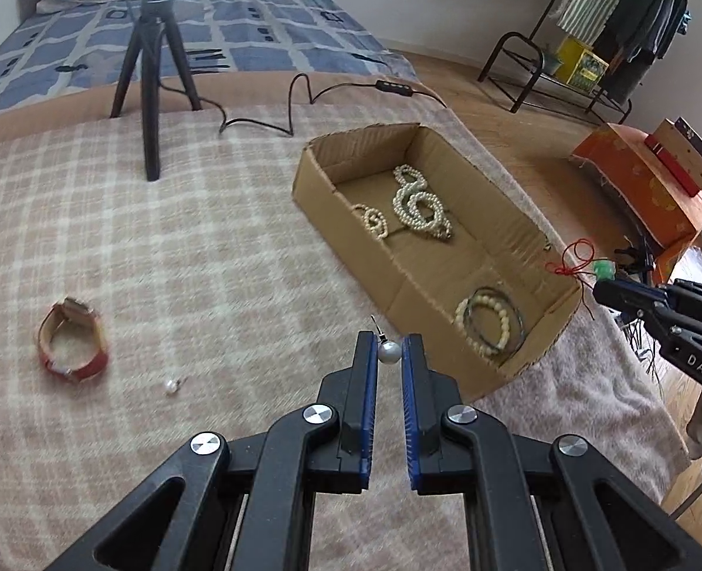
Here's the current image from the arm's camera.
The point at (566, 5) or the point at (604, 51), which one's closer?
point at (566, 5)

Compared with the point at (674, 133), is the point at (84, 294) farther from the camera? (Y/N)
N

I'd like the distance from the camera to the point at (596, 208). In centimetres, please.
129.0

Estimate how far from the lens the point at (505, 86) is. In centimetres, please.
179.7

In this picture, how far from the camera is the point at (615, 246), in centimetres?
115.9

I'm wondering how far the point at (505, 86) is from the point at (615, 246). In centimetres, please.
124.3

